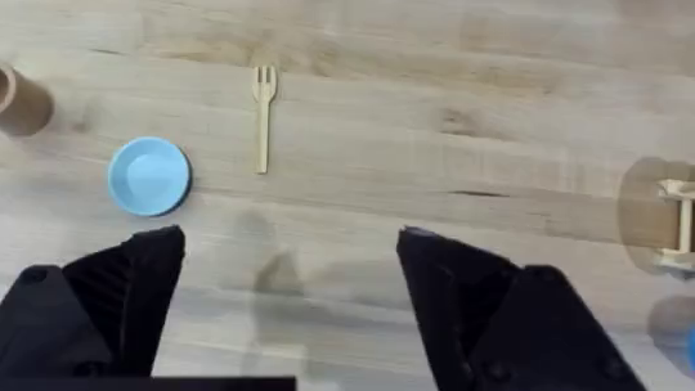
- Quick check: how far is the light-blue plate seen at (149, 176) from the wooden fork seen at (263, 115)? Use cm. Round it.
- The distance from the light-blue plate seen at (149, 176) to the wooden fork seen at (263, 115) is 13 cm.
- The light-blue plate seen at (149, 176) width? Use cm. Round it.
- To fit around the light-blue plate seen at (149, 176), the fingers should spread 8 cm.
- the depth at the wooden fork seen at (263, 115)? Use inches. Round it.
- In camera coordinates, the wooden fork seen at (263, 115) has a depth of 19 in.
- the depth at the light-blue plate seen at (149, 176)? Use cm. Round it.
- The camera sees the light-blue plate seen at (149, 176) at a depth of 46 cm.
